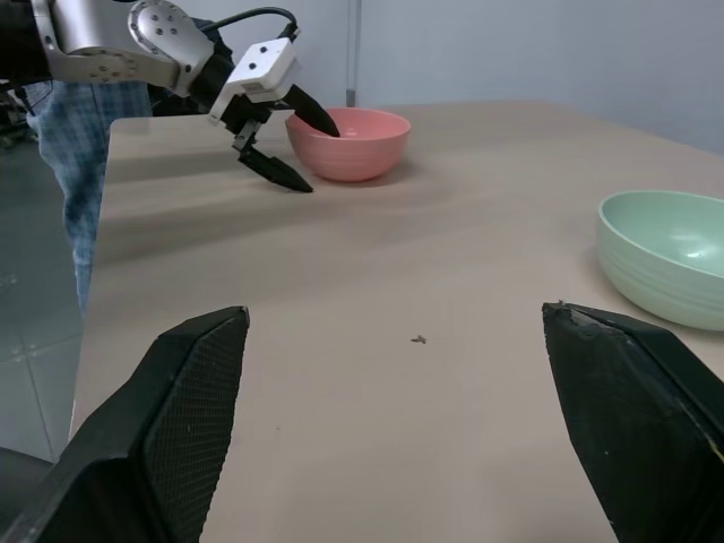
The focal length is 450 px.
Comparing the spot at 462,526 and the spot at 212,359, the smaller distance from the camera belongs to the spot at 212,359.
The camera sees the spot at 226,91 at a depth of 0.37 metres.
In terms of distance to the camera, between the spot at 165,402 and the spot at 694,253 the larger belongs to the spot at 694,253.
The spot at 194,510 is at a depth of 0.07 metres.
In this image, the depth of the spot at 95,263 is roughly 0.31 metres.
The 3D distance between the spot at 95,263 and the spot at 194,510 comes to 0.29 metres.
